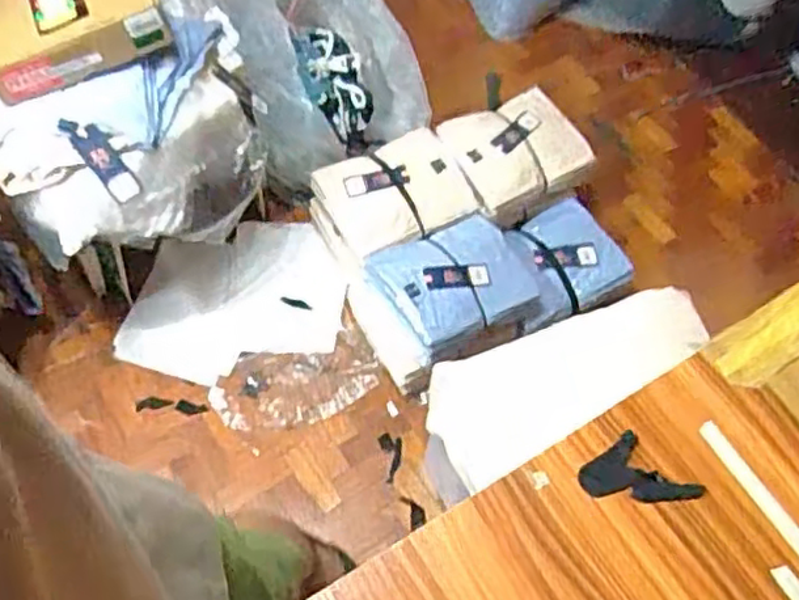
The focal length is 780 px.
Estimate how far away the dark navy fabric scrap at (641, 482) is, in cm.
50.8
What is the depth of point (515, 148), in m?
1.502
